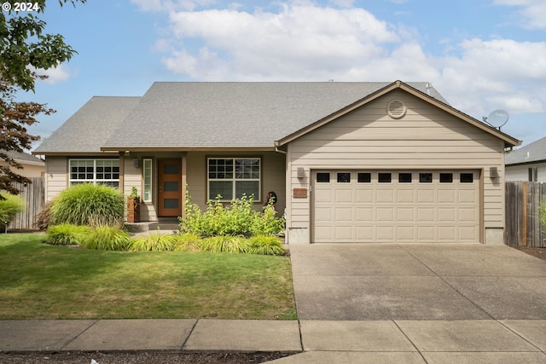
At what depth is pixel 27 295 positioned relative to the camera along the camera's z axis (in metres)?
7.37

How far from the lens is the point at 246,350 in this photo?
498cm

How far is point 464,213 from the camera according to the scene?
42.8 feet

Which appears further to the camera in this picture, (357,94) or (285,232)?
(357,94)

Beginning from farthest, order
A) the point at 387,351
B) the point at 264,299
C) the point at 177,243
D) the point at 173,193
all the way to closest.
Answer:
1. the point at 173,193
2. the point at 177,243
3. the point at 264,299
4. the point at 387,351

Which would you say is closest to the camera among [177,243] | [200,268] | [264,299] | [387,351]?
[387,351]

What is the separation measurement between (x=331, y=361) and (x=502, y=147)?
1062 cm

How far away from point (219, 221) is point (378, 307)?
688 centimetres

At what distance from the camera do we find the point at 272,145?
15930mm

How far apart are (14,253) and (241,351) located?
832 cm

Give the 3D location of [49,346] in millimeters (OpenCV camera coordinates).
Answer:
(-2493, 1833, 5090)

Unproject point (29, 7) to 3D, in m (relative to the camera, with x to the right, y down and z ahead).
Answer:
(-3.44, -2.47, 6.45)

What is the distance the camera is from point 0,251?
36.8ft

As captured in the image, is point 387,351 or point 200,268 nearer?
point 387,351

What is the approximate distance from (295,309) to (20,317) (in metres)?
3.77

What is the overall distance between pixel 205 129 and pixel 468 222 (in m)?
9.57

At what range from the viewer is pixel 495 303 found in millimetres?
6980

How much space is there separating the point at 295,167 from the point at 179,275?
536cm

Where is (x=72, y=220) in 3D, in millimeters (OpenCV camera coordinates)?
(-6126, 1176, 14000)

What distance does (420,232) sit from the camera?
1304 cm

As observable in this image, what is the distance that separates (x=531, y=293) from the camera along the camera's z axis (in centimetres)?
763

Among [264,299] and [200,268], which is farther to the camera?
[200,268]

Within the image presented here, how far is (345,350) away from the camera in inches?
196
